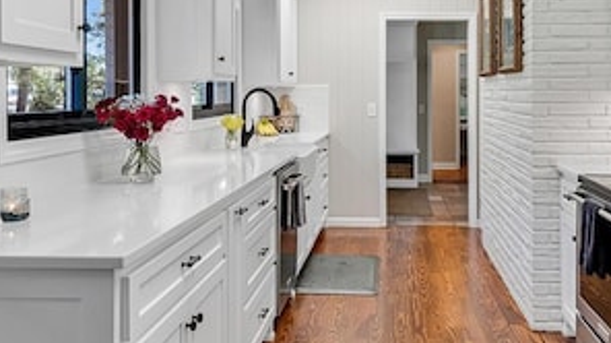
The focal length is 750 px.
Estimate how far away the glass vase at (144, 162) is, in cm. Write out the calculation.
Endpoints: (121, 167), (162, 167)
True size ≈ 16.9 cm
Size in pixels = 162 - 121 = 41 px
Distance from the camera = focal length · true size / size in pixels = 750 · 16.9 / 41 = 309.1 cm
